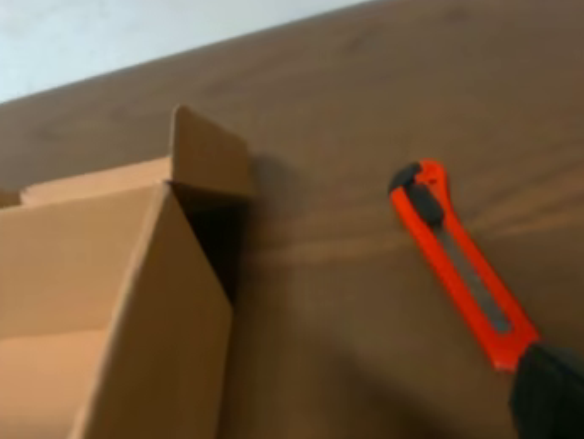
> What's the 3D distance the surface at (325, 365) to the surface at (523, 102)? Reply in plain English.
~9.2 inches
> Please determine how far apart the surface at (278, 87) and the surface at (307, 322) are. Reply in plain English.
Best guess: 10.1 inches.
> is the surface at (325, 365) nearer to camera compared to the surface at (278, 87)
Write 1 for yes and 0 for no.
1
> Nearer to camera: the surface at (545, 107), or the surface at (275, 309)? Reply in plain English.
The surface at (275, 309) is the nearer one.
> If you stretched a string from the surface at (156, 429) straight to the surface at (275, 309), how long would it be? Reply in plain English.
I get 4.4 inches.
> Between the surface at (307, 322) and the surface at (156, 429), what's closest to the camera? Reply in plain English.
The surface at (156, 429) is the nearer one.
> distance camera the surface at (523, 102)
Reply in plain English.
Maybe 15.2 inches.
